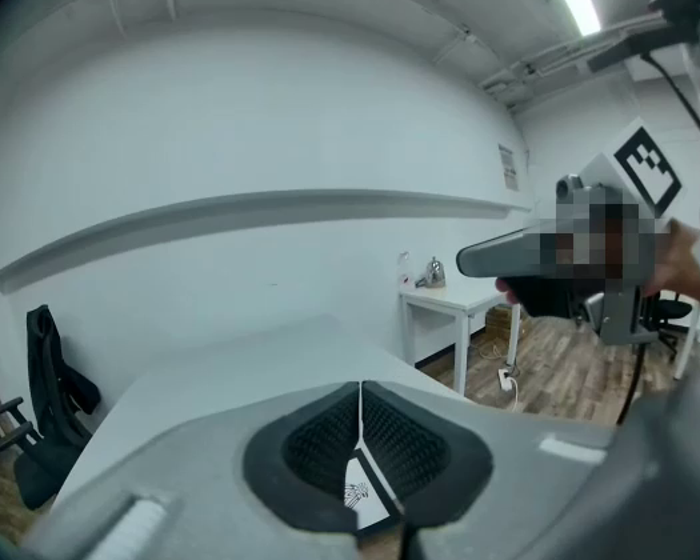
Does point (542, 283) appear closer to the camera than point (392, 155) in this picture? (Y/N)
Y

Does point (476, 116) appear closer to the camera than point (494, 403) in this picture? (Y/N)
N

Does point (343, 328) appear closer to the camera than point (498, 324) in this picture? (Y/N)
Y

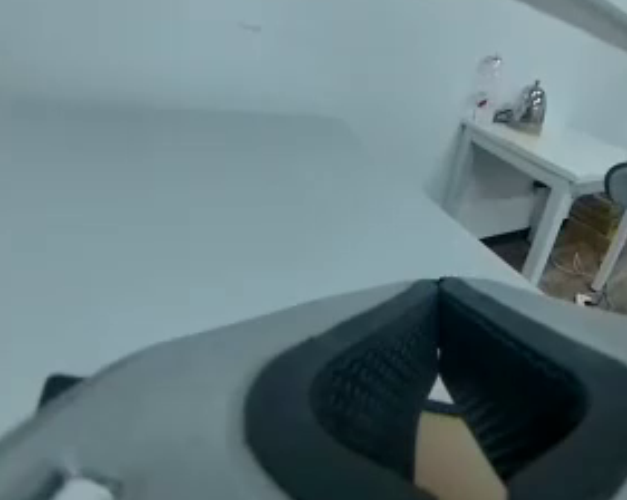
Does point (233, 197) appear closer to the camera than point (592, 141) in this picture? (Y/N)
Y

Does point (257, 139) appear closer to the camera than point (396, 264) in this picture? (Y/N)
N

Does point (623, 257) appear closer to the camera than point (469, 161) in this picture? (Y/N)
N

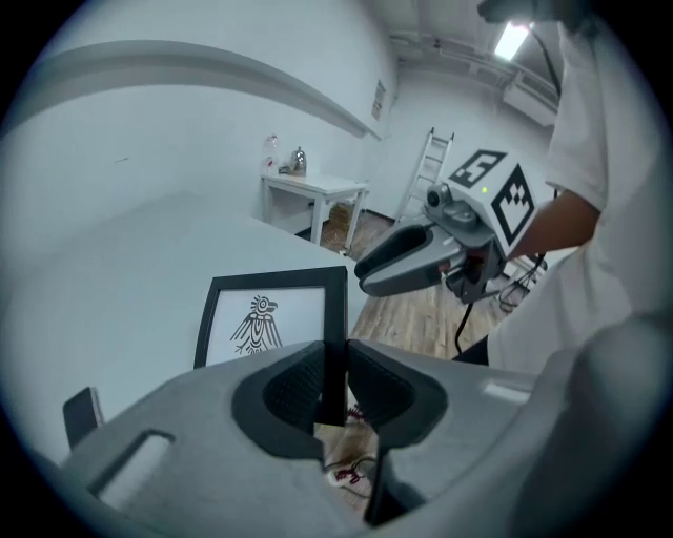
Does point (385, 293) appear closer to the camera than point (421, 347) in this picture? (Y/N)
Y

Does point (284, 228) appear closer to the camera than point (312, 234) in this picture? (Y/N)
N

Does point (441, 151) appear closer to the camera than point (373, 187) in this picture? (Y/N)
Y

